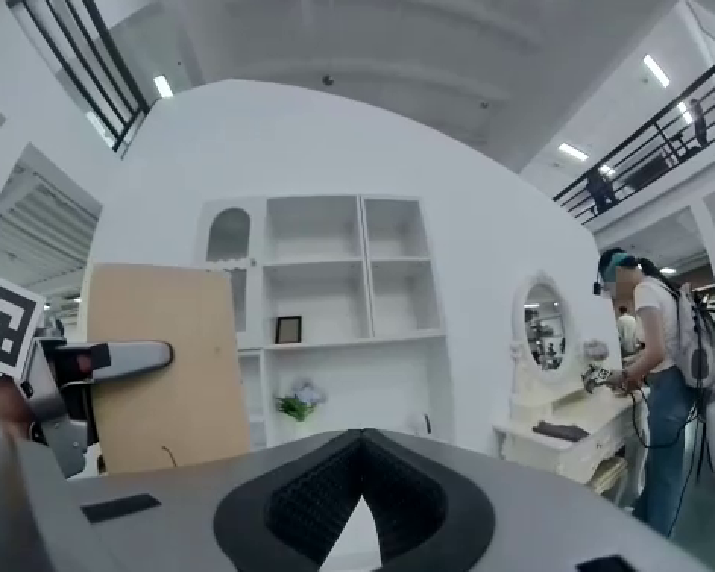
is the spot at (x=477, y=389) further away than 86 inches from cam
Answer yes or no.
=> No
From the camera's viewpoint, is the spot at (x=333, y=480) closer in than the spot at (x=556, y=210)? Answer yes or no.
=> Yes
Which is the far one, the spot at (x=381, y=357) or the spot at (x=463, y=111)?
=> spot at (x=463, y=111)
The spot at (x=444, y=410) — depth? (Unit: inches) Number only.
=> 32.3
